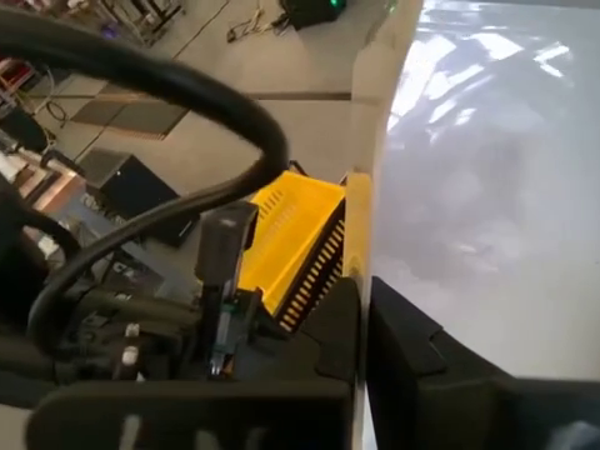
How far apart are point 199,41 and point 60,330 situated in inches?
166.32

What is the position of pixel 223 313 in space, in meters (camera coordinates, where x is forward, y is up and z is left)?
(0.222, -0.048, 0.042)

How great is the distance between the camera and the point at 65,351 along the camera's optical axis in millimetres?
191

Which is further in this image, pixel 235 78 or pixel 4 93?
pixel 4 93

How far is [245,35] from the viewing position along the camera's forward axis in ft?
11.355

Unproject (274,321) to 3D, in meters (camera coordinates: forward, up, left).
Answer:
(0.255, -0.061, 0.016)

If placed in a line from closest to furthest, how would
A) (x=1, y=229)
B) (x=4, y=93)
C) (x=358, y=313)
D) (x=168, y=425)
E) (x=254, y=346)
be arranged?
(x=168, y=425), (x=358, y=313), (x=1, y=229), (x=254, y=346), (x=4, y=93)

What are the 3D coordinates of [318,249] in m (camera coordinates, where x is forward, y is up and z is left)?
(0.364, -0.022, -0.017)

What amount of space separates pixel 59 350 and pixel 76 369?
15 millimetres

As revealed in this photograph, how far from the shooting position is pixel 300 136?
2.212 m

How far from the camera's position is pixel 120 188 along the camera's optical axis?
2006 mm

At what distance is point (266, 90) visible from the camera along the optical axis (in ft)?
8.827

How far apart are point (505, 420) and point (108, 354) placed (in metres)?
0.186

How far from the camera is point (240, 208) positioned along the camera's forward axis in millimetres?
226

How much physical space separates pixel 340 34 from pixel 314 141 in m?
1.056

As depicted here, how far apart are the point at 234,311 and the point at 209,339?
0.066ft

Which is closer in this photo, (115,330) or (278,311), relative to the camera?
(115,330)

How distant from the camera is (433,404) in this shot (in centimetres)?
5.4

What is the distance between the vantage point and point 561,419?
3.3 cm

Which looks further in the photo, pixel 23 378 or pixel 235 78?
pixel 235 78

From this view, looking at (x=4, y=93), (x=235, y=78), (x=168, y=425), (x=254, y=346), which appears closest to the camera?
(x=168, y=425)

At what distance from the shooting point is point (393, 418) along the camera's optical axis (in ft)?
0.247
